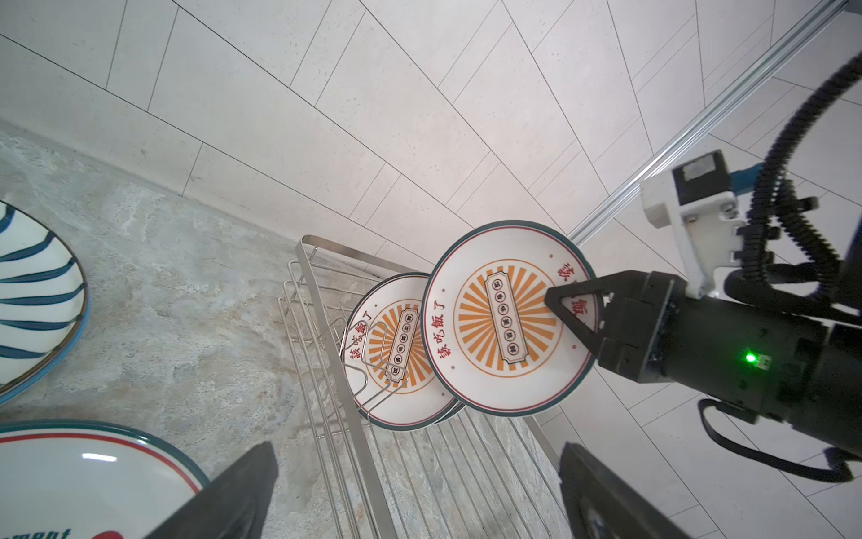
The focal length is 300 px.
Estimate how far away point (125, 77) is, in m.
0.348
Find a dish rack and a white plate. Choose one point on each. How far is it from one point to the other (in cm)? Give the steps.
Dish rack: at (462, 478), depth: about 42.9 cm
White plate: at (402, 397), depth: about 35.2 cm
Gap across the image: about 15.7 cm
Depth gap = 42.9 - 35.2 = 7.7 cm
Straight-line distance = sqrt(gap across the image^2 + depth gap^2) = sqrt(15.7^2 + 7.7^2) = 17.5 cm
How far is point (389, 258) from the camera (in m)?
0.677
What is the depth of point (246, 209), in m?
0.494
